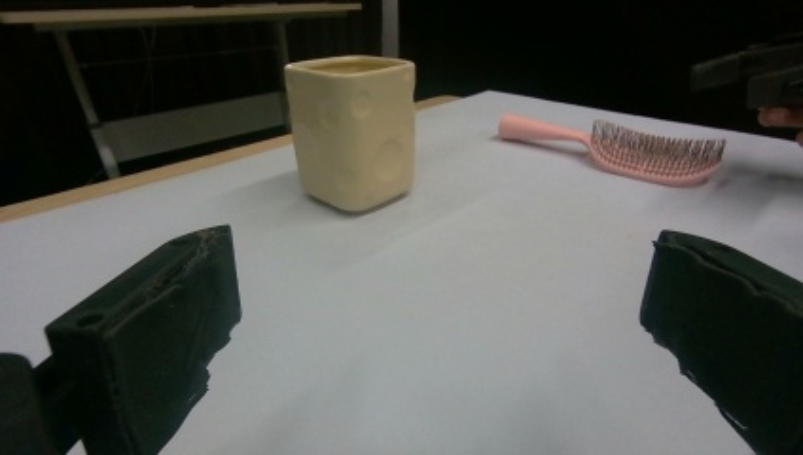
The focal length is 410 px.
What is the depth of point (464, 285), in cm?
25.6
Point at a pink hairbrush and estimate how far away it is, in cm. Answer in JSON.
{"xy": [642, 150], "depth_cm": 42.1}
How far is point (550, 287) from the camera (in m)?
0.253
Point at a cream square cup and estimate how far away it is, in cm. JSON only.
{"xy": [351, 133], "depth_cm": 29.6}
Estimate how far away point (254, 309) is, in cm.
23.6
